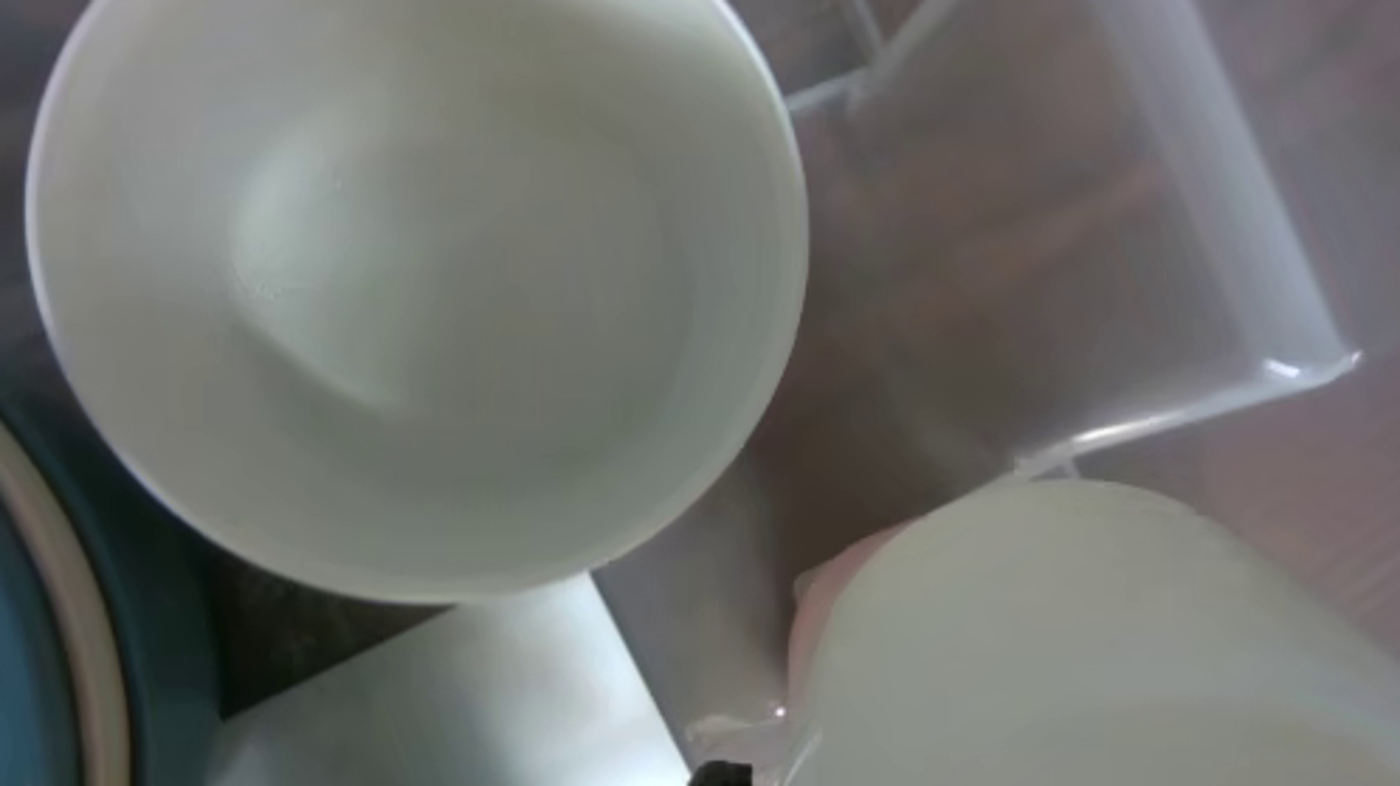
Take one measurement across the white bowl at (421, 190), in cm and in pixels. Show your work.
True size: about 11.6 cm
Edges: (38, 288), (801, 288)
Size in the image = 801 - 38 = 763 px
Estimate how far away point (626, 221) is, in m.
0.20
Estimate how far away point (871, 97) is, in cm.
22.6
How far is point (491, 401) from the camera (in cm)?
19.6
